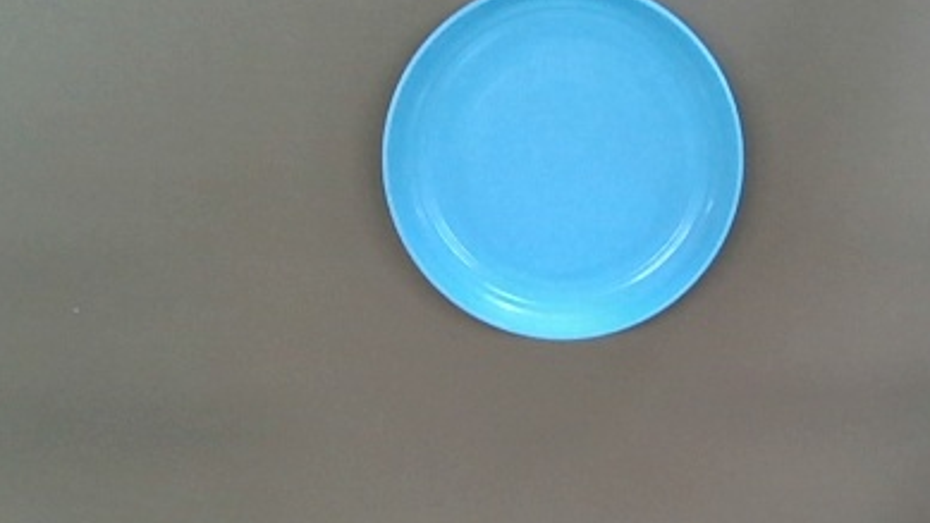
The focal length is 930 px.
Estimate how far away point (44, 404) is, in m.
0.585
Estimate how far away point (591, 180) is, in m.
0.529
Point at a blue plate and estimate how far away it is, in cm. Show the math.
Location: (563, 130)
Opposite edges: (383, 158), (742, 158)
Apparent size = 742 − 383 = 359 px
Real size ≈ 20.0 cm
Distance = focal length × real size ÷ apparent size = 930 × 20.0 ÷ 359 = 51.8 cm
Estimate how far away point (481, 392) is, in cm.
57.7
